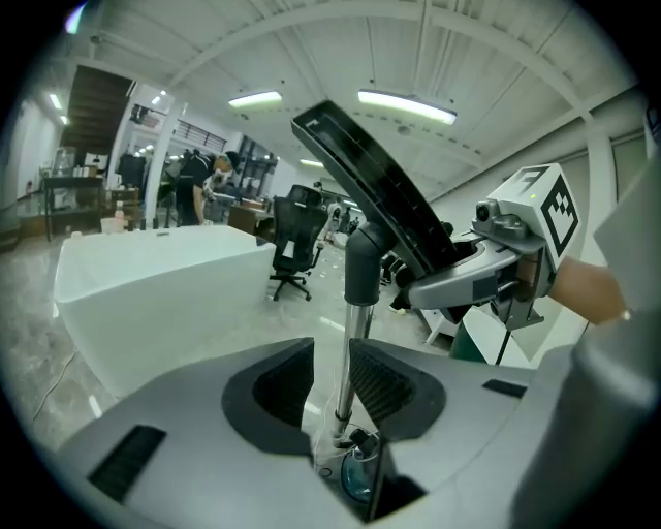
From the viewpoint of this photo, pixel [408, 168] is 345 cm away.
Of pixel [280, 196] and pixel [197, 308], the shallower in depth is pixel [197, 308].
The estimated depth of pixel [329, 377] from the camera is 91 cm.
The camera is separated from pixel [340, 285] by 247 cm.
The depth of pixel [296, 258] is 147 cm.
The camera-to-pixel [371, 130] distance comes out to 245 cm.
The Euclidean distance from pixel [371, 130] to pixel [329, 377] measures 374 cm.
